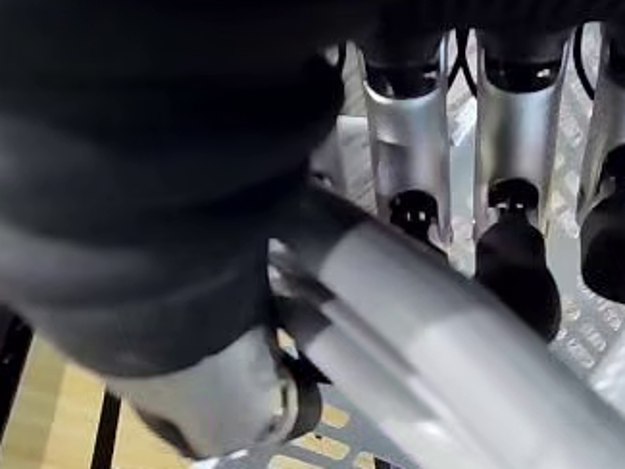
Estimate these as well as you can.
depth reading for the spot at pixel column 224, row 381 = 0.091 meters
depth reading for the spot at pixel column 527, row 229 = 0.132 meters
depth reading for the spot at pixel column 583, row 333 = 0.322 meters
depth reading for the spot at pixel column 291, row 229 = 0.091 meters
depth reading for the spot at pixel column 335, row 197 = 0.095 meters
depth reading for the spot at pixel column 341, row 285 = 0.087 meters
